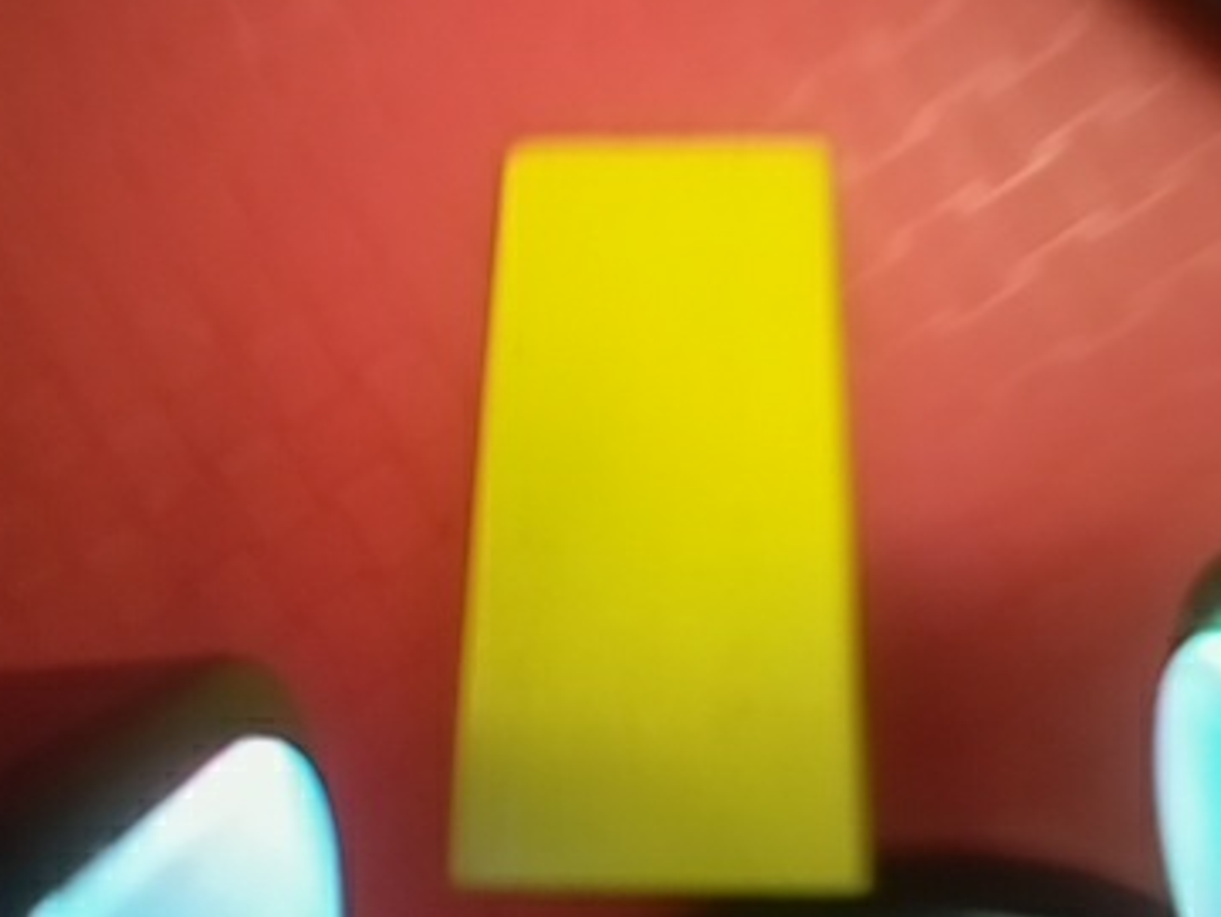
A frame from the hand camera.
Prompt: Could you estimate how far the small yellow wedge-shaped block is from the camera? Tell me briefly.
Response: Its depth is about 8.2 cm.

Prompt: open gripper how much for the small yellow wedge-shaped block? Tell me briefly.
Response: roughly 2.9 cm

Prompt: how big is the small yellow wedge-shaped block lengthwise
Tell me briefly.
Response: I'd guess 5.8 cm.

